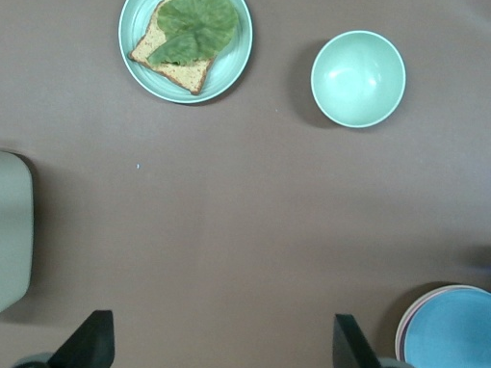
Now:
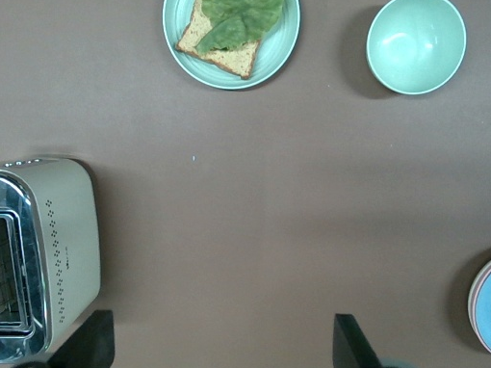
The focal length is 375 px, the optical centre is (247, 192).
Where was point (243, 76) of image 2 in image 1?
[192, 91]
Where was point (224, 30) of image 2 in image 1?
[176, 45]
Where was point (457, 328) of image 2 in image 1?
hidden
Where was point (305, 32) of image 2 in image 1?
[257, 56]
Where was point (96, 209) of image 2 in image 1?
[34, 207]
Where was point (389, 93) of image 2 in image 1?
[333, 124]
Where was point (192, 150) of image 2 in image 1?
[136, 158]
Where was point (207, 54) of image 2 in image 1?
[158, 66]
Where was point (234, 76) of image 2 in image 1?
[184, 90]
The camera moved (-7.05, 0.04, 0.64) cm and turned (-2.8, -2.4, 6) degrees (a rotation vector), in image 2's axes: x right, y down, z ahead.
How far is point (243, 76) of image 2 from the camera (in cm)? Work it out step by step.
In image 1: (192, 91)
Lens distortion: small
Corrected for the turn = (192, 91) rotated by (2.8, 2.4, -6) degrees = (196, 77)
Disparity in x = 196 − 243 = -47 px
Pixels from centre = 196 − 247 = -51 px
Depth = (focal length × move right − pixels from centre × move ahead) / disparity = (375 × (-7.05) − (-51) × 0.64) / (-47) = (-2643.75 − (-32.64)) / (-47) = -2611.11 / (-47) = 55.6 cm
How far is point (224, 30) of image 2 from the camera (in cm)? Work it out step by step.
In image 1: (176, 45)
Lens distortion: small
Corrected for the turn = (176, 45) rotated by (2.8, 2.4, -6) degrees = (175, 32)
Disparity in x = 175 − 224 = -49 px
Pixels from centre = 175 − 247 = -72 px
Depth = (focal length × move right − pixels from centre × move ahead) / disparity = (375 × (-7.05) − (-72) × 0.64) / (-49) = (-2643.75 − (-46.08)) / (-49) = -2597.67 / (-49) = 53.0 cm
